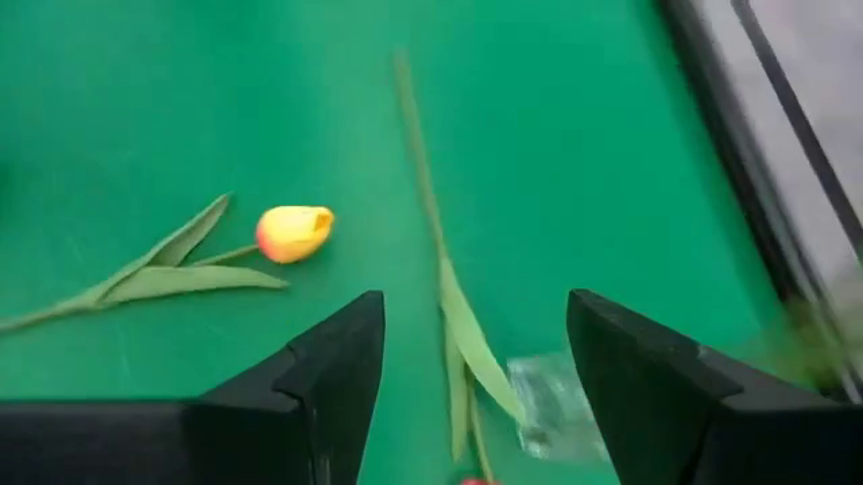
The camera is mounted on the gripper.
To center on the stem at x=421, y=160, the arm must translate left.
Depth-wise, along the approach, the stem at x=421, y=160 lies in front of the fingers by 20cm.
